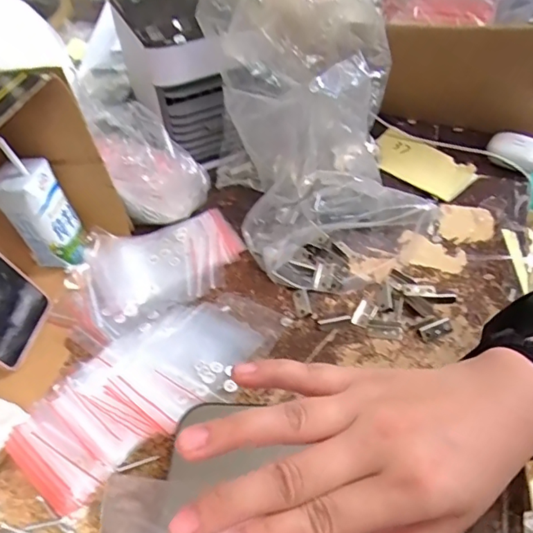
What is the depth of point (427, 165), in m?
0.60
